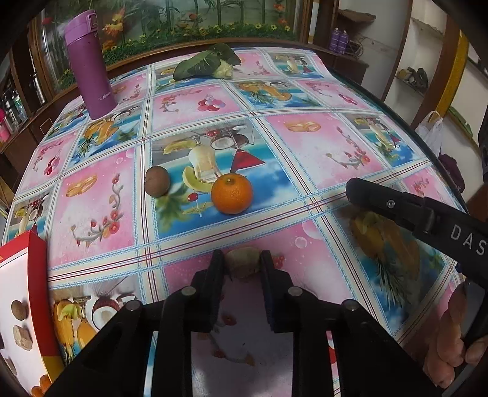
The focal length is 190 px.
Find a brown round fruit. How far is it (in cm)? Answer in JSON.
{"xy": [157, 184], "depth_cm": 14.5}
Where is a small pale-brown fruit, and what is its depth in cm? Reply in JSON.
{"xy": [243, 263], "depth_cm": 11.4}
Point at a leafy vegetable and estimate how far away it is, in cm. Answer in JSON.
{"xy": [207, 64], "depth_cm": 28.8}
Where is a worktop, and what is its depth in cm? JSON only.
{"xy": [305, 146], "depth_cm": 19.9}
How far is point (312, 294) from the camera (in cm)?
7.3
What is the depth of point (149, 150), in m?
0.19
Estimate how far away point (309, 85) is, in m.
0.33
